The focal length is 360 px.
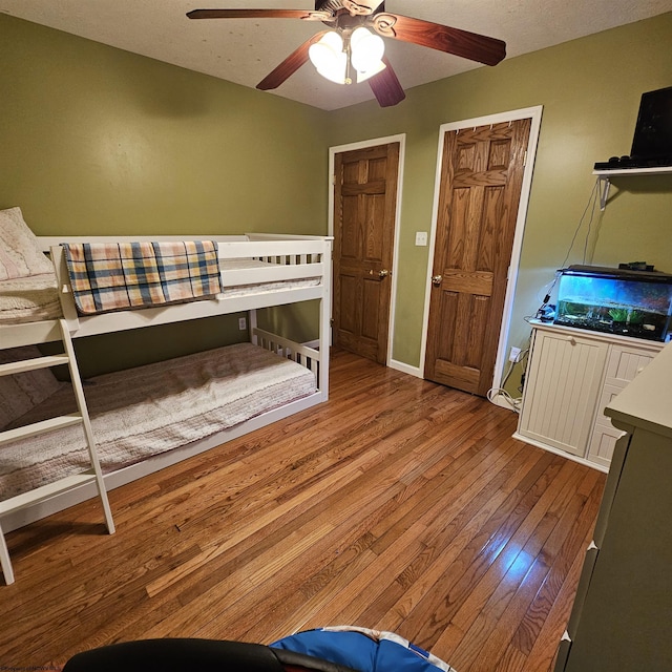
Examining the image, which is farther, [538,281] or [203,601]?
[538,281]

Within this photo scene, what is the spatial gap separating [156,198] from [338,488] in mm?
2406

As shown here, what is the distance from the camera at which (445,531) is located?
1.65 m

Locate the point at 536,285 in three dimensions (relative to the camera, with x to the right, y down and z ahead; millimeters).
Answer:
(1389, -354, 2502)

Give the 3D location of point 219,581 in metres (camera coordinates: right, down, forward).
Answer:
(-0.45, 0.96, 1.41)

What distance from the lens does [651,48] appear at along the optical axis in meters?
1.90

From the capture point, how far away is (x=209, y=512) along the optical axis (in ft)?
5.70

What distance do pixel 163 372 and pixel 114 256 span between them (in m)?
1.21

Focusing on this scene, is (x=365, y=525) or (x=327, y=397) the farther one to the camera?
(x=327, y=397)

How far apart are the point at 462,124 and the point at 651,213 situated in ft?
4.51

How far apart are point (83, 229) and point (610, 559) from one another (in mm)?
3096

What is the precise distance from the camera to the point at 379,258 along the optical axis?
3.44 m

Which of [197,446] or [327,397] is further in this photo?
[327,397]

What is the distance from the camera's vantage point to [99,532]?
1618 mm

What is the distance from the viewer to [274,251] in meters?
2.33

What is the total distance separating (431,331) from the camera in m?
3.18

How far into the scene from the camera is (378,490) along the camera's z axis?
74.8 inches

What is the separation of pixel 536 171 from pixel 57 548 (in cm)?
333

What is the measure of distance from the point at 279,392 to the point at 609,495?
200cm

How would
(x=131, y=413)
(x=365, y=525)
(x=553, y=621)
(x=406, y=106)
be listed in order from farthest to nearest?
1. (x=406, y=106)
2. (x=131, y=413)
3. (x=365, y=525)
4. (x=553, y=621)

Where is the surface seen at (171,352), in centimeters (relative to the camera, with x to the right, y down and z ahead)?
(-135, 13, 296)

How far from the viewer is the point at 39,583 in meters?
1.39

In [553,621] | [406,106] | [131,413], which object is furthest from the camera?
[406,106]
